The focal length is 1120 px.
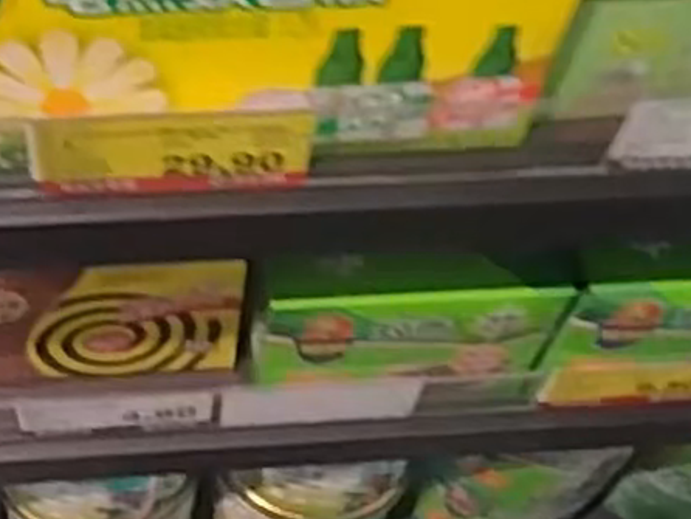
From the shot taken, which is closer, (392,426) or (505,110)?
(505,110)

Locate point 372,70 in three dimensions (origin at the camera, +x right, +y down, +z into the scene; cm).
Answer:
(0.9, -6.1, 36.1)

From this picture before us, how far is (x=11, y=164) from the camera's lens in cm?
36.9

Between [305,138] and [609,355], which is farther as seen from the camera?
[609,355]

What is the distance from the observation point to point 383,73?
36.3 centimetres

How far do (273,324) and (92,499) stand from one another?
8.98 inches

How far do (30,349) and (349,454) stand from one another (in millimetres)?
203

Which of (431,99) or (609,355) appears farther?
(609,355)

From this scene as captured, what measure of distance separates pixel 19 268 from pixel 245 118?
0.518 ft

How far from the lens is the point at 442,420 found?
59.3 centimetres

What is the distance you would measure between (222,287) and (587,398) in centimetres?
20.0

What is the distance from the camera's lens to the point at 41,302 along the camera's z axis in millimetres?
489

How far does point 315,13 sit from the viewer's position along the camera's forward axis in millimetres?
336

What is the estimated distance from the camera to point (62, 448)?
0.55m

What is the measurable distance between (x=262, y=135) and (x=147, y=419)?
0.21 m

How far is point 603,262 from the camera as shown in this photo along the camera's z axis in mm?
510

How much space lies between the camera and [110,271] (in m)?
0.49

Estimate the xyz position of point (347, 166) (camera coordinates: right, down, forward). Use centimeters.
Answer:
(0.1, -3.3, 39.7)

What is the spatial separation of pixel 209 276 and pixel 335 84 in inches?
6.33

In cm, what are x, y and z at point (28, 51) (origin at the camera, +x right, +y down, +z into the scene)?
(-9.5, -6.2, 32.7)

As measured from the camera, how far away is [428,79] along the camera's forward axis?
370mm

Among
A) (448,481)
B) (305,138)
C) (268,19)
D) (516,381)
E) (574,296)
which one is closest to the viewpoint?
(268,19)

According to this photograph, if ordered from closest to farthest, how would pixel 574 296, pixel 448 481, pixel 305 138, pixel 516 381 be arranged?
pixel 305 138, pixel 574 296, pixel 516 381, pixel 448 481
